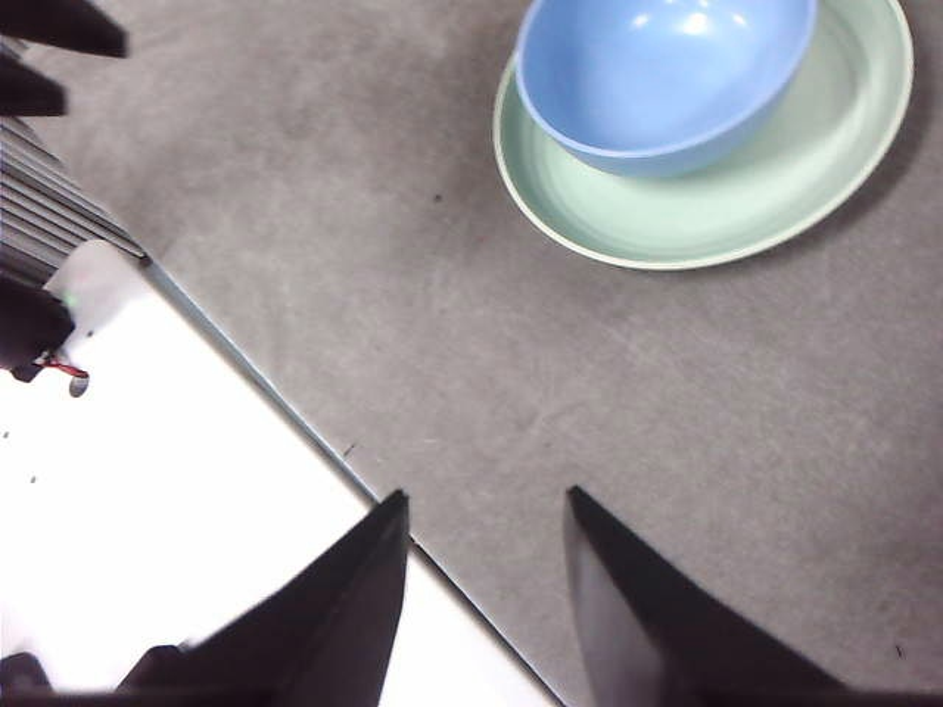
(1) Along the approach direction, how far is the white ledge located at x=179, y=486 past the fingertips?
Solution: About 9.2 in.
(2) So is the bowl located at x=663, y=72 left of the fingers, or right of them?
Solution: Right, judging by the image.
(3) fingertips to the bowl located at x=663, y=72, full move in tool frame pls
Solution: Move the gripper 3.8 in right, 3.2 in up and 11.1 in forward.
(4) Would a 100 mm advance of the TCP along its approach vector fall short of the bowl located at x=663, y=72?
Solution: yes
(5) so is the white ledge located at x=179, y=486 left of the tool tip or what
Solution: yes
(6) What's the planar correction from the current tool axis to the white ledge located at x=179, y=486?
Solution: Go 7.1 in left and 5.7 in down.
